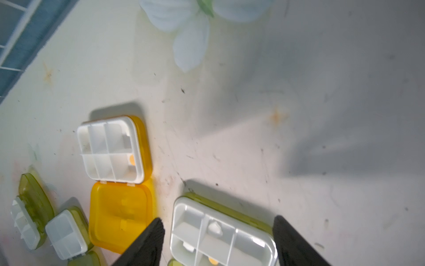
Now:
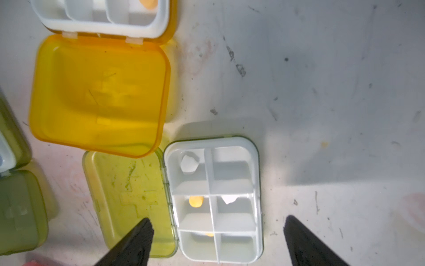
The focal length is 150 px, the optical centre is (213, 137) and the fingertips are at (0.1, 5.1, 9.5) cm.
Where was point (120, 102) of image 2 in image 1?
[131, 211]
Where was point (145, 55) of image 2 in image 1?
[137, 189]
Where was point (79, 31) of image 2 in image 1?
[106, 180]
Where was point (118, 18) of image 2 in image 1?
[121, 175]
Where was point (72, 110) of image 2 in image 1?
[109, 217]
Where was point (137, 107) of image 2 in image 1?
[139, 216]
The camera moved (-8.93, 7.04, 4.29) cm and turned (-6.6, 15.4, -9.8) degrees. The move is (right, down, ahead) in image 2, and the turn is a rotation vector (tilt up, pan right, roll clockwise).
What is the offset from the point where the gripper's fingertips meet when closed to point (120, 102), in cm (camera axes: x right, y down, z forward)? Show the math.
In image 1: (131, 211)
Lens distortion: small, but non-square pixels can throw off triangulation
Depth ≈ 11.5 cm
Right of the camera ≈ -7.2 cm
Down from the camera ≈ -2.5 cm
Offset = (right, down, depth) - fingertips = (-7.2, -2.5, 11.5) - (0.1, 5.1, 9.5) = (-7.3, -7.6, 2.0) cm
Between the fingers? no
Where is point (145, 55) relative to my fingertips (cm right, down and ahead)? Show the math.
In image 1: (137, 189)
Lens distortion: small, but non-square pixels can throw off triangulation
Depth ≈ 10.3 cm
Right of the camera ≈ -4.7 cm
Down from the camera ≈ -5.2 cm
Offset = (right, down, depth) - fingertips = (-4.7, -5.2, 10.3) - (0.1, 5.1, 9.5) = (-4.8, -10.3, 0.8) cm
Between the fingers? no
